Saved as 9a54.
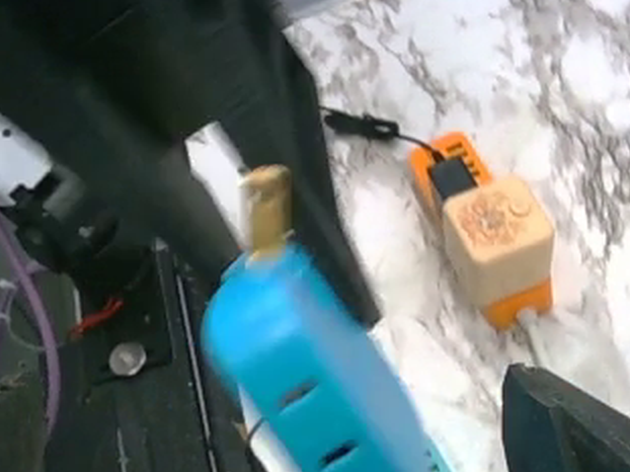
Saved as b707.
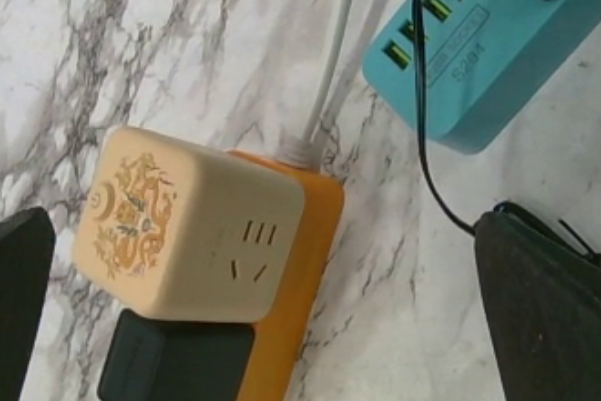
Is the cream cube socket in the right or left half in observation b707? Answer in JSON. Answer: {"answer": "left"}
